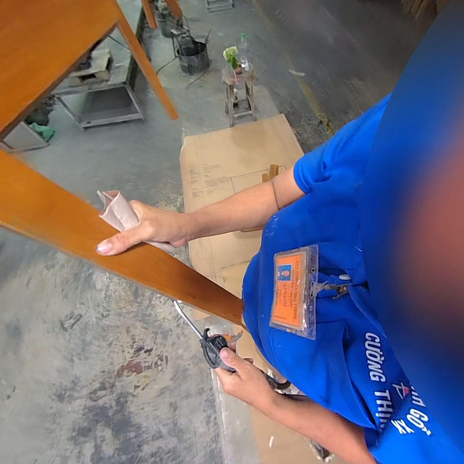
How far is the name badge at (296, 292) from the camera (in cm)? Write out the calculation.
Edges: (305, 246), (301, 336)
True size ≈ 11.4 cm
Apparent size = √((305 - 301)² + (336 - 246)²) = 90 px
Focal length ≈ 200 px
Depth = focal length × true size / apparent size = 200 × 11.4 / 90 = 25.3 cm
